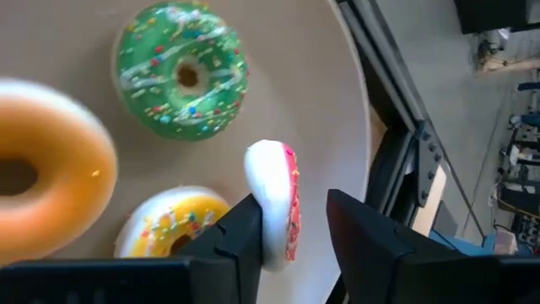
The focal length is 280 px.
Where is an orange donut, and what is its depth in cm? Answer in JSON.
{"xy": [55, 136], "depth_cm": 7.7}
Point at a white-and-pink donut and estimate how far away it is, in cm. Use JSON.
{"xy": [271, 168], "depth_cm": 8.9}
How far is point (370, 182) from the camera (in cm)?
22.0
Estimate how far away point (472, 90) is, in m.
3.270
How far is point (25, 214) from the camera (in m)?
0.076
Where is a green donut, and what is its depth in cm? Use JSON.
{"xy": [180, 72], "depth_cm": 10.8}
